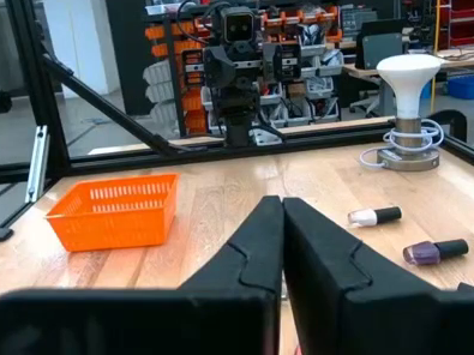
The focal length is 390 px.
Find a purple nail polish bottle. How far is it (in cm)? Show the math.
Position in the image: (426, 253)
Endpoints: (403, 254), (467, 251)
Apparent span = √((467 − 403)² + (254 − 251)²) = 64 px
Actual span ≈ 6.3 cm
Depth = focal length × actual span / apparent span = 390 × 6.3 / 64 = 38.4 cm
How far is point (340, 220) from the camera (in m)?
0.490
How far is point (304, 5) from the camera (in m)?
2.229
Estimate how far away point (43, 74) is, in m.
0.711
